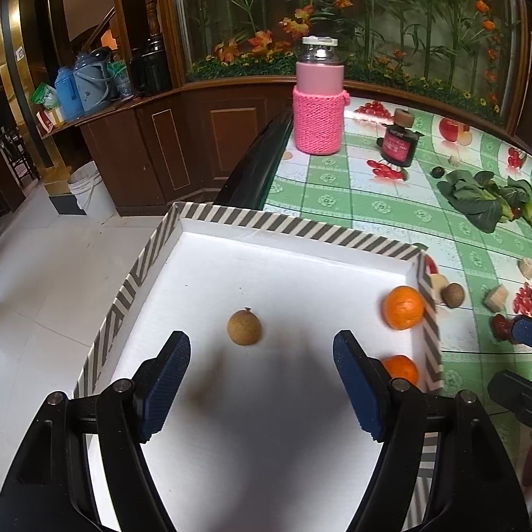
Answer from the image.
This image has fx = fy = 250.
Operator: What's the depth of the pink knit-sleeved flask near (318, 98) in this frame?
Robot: 28 cm
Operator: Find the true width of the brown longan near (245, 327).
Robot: 2 cm
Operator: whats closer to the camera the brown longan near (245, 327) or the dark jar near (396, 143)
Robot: The brown longan
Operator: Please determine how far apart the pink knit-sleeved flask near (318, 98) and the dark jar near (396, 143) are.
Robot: 14 cm
